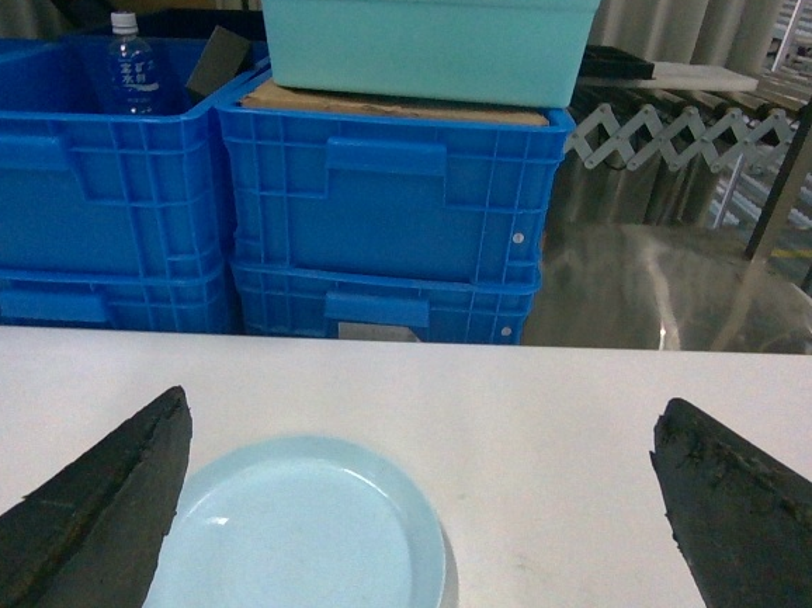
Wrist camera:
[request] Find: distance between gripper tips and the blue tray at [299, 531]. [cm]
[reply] 30.1 centimetres
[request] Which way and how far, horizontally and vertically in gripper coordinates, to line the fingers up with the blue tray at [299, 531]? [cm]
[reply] 5.8 centimetres left and 25.0 centimetres down
